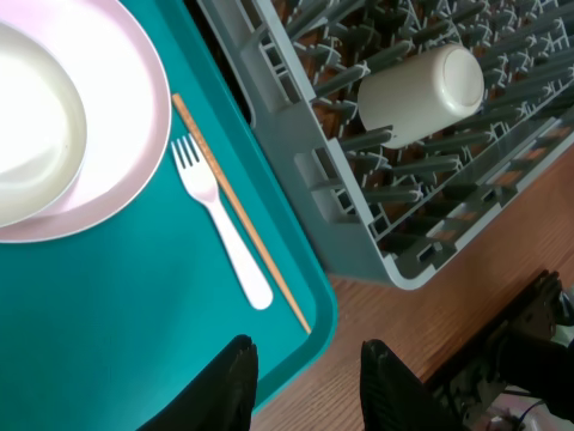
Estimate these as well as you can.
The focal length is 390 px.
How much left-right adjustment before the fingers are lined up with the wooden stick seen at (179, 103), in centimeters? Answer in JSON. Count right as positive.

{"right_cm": -10}

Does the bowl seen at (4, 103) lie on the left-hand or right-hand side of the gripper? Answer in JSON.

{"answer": "left"}

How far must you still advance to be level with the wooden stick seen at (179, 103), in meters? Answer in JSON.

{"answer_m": 0.24}

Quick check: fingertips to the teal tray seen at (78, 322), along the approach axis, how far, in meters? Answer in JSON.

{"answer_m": 0.15}

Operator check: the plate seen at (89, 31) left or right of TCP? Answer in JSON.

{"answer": "left"}

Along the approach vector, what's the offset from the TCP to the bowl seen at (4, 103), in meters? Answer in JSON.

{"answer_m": 0.19}

